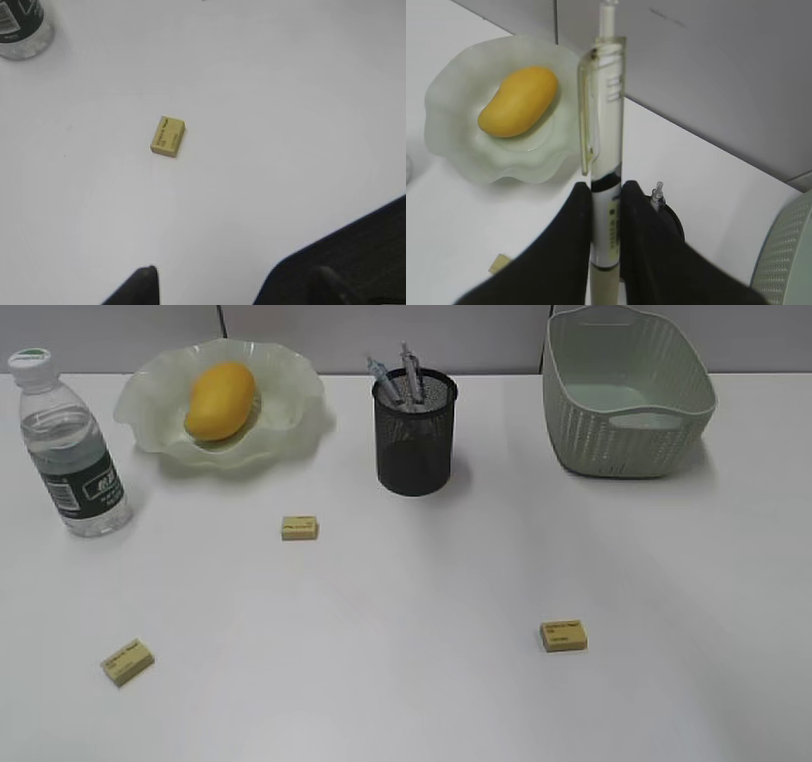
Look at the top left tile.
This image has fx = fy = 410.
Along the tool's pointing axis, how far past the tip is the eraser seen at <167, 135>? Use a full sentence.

Along where the gripper points, the separation between its tips and the eraser seen at <167, 135> is 24.2 centimeters.

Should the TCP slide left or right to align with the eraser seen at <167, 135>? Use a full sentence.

To grasp the eraser seen at <167, 135>, the jaws have to slide left.

